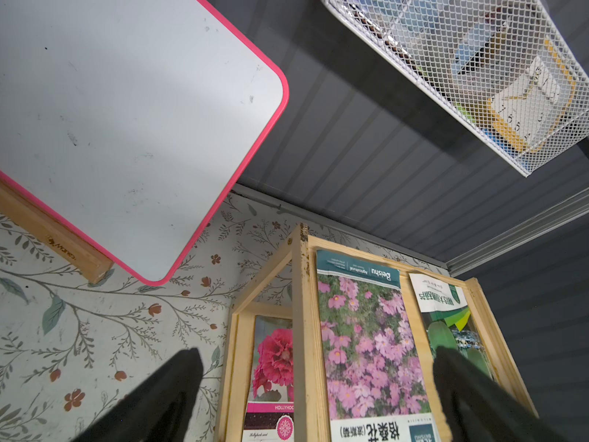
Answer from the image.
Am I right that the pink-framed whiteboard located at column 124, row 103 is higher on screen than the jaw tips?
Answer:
Yep.
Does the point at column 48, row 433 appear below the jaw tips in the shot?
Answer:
Yep.
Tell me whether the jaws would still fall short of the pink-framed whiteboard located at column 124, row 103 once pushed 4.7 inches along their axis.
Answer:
Yep.
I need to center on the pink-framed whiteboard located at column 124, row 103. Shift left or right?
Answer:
Left.
